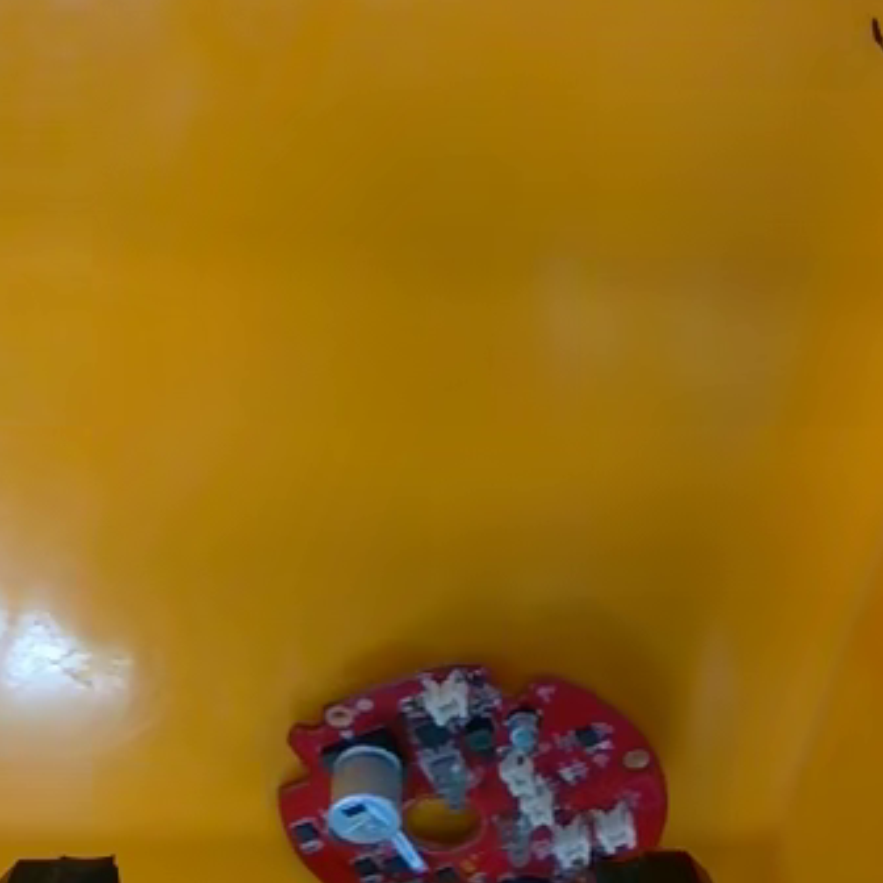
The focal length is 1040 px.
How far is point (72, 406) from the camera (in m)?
0.20
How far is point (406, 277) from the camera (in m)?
0.20
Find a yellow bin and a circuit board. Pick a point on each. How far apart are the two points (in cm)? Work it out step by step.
Yellow bin: at (203, 177), depth ≈ 18.9 cm
Circuit board: at (545, 779), depth ≈ 23.6 cm
Difference in the image plane ≈ 14.6 cm
Depth difference = 23.6 - 18.9 = 4.7 cm
Straight-line distance = sqrt(difference in the image plane^2 + depth difference^2) = sqrt(14.6^2 + 4.7^2) = 15.3 cm
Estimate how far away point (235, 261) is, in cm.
19.6
